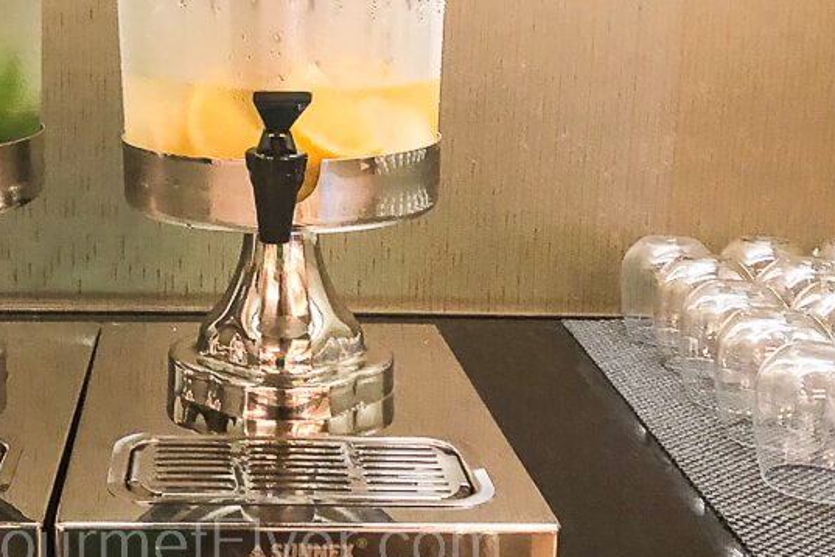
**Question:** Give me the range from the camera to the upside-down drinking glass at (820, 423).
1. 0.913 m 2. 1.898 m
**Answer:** 1. 0.913 m

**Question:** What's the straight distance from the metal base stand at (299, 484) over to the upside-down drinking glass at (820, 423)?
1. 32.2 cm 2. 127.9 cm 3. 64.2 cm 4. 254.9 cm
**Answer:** 1. 32.2 cm

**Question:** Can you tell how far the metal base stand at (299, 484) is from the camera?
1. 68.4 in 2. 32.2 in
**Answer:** 2. 32.2 in

